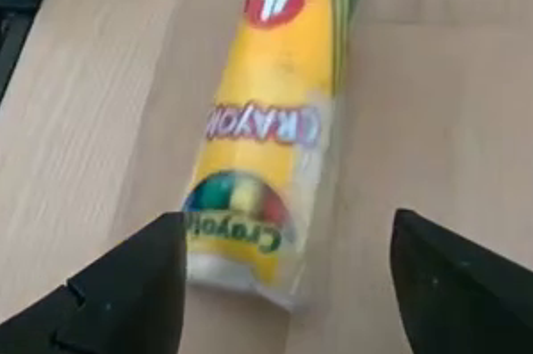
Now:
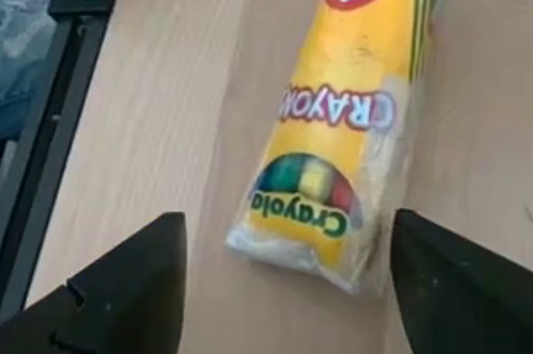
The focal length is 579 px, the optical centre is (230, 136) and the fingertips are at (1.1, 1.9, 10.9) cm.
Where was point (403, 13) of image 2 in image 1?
[322, 31]
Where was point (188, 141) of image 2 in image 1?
[107, 148]
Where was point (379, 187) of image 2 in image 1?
[310, 201]
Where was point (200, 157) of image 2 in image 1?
[119, 166]
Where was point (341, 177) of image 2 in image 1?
[272, 192]
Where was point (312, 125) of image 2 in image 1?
[240, 142]
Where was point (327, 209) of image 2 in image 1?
[260, 225]
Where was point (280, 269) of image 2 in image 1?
[205, 289]
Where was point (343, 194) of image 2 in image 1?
[275, 210]
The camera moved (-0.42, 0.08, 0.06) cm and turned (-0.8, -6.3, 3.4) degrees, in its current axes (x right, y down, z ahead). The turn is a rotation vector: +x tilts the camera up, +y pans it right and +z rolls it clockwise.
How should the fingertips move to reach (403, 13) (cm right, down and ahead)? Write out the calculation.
Match in image 1: (322, 31)
Lens distortion: small
Corrected for the turn = (322, 31) rotated by (0.8, 6.3, -3.4) degrees = (382, 13)
Parallax in x = 382 − 403 = -21 px
Pixels from centre = 382 − 230 = 152 px
Depth = (focal length × move right − pixels from centre × move ahead) ÷ parallax = (579 × (-0.42) − 152 × 0.06) ÷ (-21) = (-243.18 − 9.12) ÷ (-21) = -252.3 ÷ (-21) = 12.0 cm
Right of the camera = (x − centre x) × depth ÷ focal length = (403 − 230) × 12.0 ÷ 579 = 3.6 cm
Down from the camera = (y − centre y) × depth ÷ focal length = (13 − 136) × 12.0 ÷ 579 = -2.5 cm
From the fingertips = (right, down, depth) − fingertips = (3.6, -2.5, 12.0) − (1.1, 1.9, 10.9) = (2.5, -4.4, 1.1) cm
Between the fingers? no
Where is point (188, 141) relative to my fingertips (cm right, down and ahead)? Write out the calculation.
Match in image 1: (107, 148)
Lens distortion: small
Corrected for the turn = (107, 148) rotated by (0.8, 6.3, -3.4) degrees = (173, 145)
Parallax in x = 173 − 188 = -15 px
Pixels from centre = 173 − 230 = -57 px
Depth = (focal length × move right − pixels from centre × move ahead) ÷ parallax = (579 × (-0.42) − (-57) × 0.06) ÷ (-15) = (-243.18 − (-3.42)) ÷ (-15) = -239.76 ÷ (-15) = 16.0 cm
Right of the camera = (x − centre x) × depth ÷ focal length = (188 − 230) × 16.0 ÷ 579 = -1.2 cm
Down from the camera = (y − centre y) × depth ÷ focal length = (141 − 136) × 16.0 ÷ 579 = 0.1 cm
From the fingertips = (right, down, depth) − fingertips = (-1.2, 0.1, 16.0) − (1.1, 1.9, 10.9) = (-2.3, -1.8, 5.1) cm
Between the fingers? no
